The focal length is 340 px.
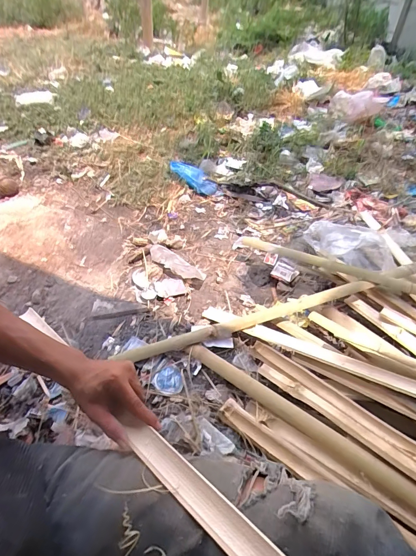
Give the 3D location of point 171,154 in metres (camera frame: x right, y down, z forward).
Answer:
(-0.163, -0.545, 1.496)

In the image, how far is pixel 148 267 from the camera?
103.0 cm

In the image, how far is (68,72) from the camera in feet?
7.308

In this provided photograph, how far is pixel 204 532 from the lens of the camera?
0.355 metres

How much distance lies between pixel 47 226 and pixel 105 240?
198 mm

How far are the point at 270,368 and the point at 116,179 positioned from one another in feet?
3.231

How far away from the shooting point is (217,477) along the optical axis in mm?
394

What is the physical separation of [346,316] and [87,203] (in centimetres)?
95.4

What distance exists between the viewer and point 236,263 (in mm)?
1075

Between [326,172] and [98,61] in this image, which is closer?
[326,172]

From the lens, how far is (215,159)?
58.93 inches

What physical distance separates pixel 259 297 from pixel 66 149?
1155 millimetres

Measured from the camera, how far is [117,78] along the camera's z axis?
224.4cm

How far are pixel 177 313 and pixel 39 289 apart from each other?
0.405m

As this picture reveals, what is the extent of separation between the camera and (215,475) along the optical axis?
397mm

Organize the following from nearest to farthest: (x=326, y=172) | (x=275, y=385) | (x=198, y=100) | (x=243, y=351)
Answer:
1. (x=275, y=385)
2. (x=243, y=351)
3. (x=326, y=172)
4. (x=198, y=100)

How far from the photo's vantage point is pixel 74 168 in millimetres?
1418

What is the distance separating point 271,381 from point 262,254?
1.490ft

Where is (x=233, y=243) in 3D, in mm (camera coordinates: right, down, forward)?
(87, -116, 1147)

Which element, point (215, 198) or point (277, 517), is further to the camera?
point (215, 198)

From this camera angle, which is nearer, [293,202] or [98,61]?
[293,202]

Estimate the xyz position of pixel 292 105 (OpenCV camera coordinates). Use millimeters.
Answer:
(454, -929, 1824)

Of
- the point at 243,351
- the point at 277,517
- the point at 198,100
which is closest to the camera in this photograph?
the point at 277,517
